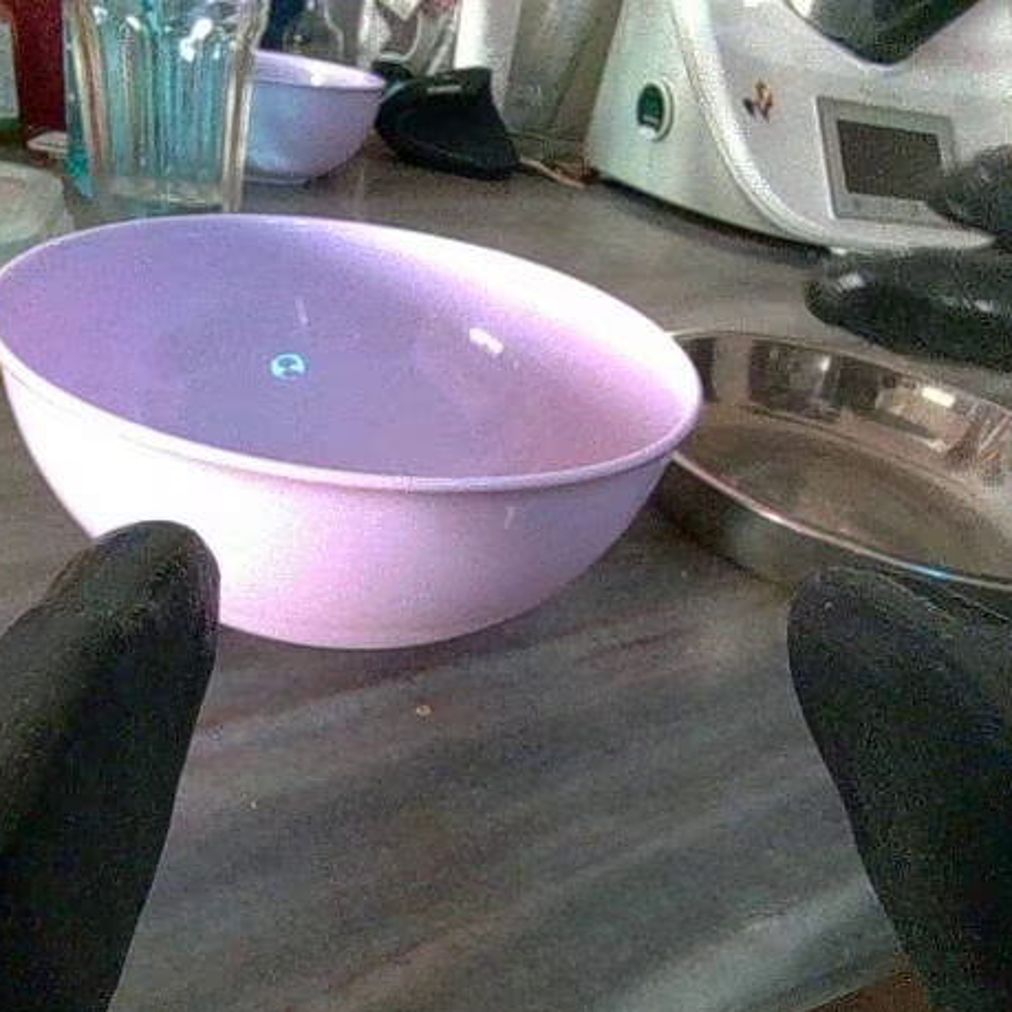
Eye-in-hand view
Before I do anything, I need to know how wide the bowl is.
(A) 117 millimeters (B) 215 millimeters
A
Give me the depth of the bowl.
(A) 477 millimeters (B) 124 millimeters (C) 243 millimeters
C
